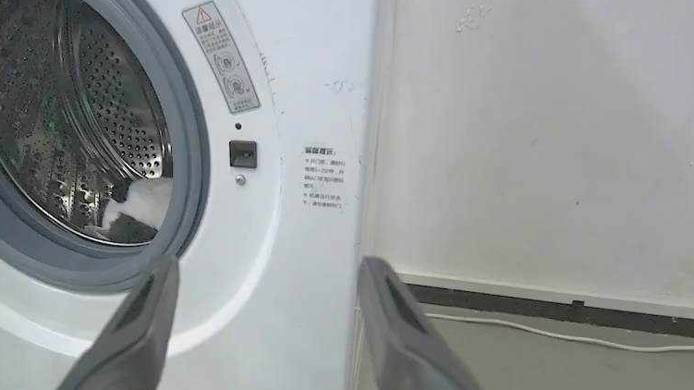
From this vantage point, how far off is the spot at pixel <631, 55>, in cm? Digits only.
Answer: 80
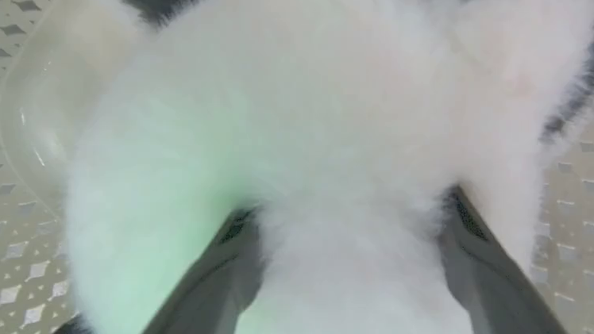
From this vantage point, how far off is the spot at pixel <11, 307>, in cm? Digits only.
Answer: 18
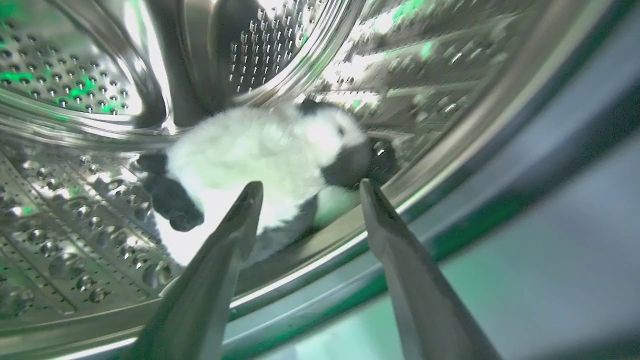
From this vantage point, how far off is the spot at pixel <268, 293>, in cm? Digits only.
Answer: 12
